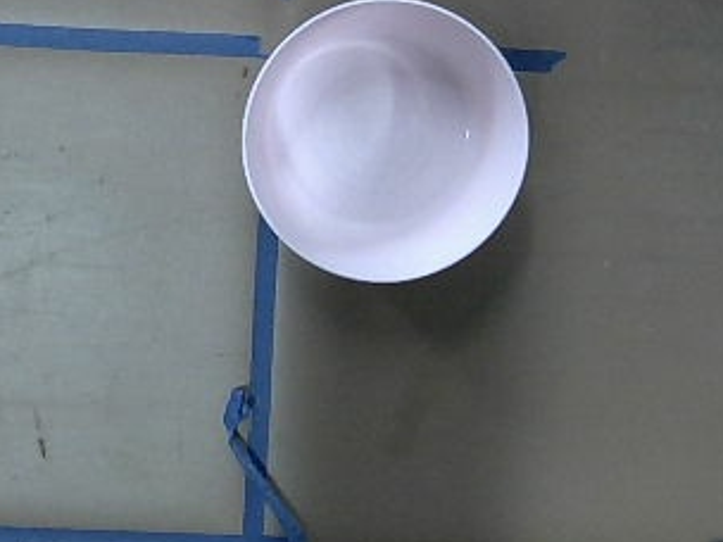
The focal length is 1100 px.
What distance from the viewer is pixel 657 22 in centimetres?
49.6

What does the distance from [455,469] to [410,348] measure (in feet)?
0.21

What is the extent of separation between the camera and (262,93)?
18.05 inches

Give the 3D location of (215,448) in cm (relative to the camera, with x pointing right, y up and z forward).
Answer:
(-7.0, -8.3, 52.9)

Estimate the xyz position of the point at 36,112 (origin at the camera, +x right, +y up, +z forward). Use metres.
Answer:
(-0.146, 0.071, 0.483)

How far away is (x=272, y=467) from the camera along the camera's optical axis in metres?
0.53

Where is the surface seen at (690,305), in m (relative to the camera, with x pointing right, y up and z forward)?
(0.154, -0.015, 0.531)

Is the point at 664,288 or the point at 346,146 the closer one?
the point at 346,146

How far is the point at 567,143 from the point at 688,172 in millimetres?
58

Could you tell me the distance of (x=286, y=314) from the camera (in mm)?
516

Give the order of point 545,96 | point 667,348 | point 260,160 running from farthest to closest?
point 667,348, point 545,96, point 260,160

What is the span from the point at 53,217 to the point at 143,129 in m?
0.06

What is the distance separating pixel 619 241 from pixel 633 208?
0.055 feet

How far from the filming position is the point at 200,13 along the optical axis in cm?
47.8

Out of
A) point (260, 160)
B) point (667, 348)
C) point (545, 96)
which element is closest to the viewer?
point (260, 160)

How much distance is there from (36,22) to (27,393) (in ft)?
0.57

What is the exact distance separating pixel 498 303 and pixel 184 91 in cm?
17.6

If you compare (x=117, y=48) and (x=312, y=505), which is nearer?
(x=117, y=48)

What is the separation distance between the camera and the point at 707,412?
54.5 cm

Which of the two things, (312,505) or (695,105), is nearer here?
(695,105)

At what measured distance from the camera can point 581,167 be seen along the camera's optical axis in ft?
1.67

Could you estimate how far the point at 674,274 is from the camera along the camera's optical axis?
52.6 cm

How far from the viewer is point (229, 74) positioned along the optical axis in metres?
0.49
